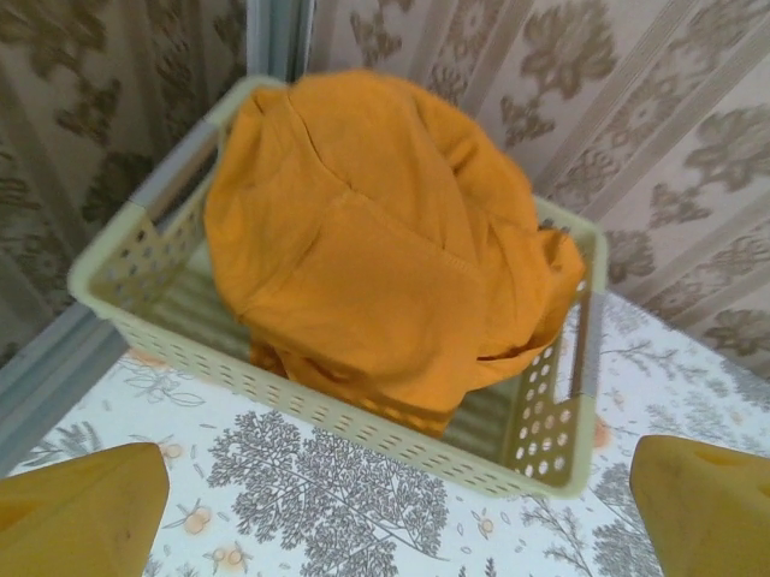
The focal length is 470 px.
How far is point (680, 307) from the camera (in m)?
0.443
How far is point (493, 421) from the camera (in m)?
0.342
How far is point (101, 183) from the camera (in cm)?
32.2
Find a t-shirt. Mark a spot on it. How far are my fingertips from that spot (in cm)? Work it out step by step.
Where the fingertips would meet: pixel (398, 460), depth ~ 9.4 cm
T-shirt: pixel (373, 241), depth ~ 27.9 cm
Ahead = object depth - fingertip depth = 27.9 - 9.4 = 18.5 cm
Right of the fingertips ~ -1.1 cm
Down from the fingertips ~ -6.3 cm
Distance = sqrt(ahead**2 + right**2 + down**2) = sqrt(18.5**2 + (-1.1)**2 + (-6.3)**2) = 19.6 cm
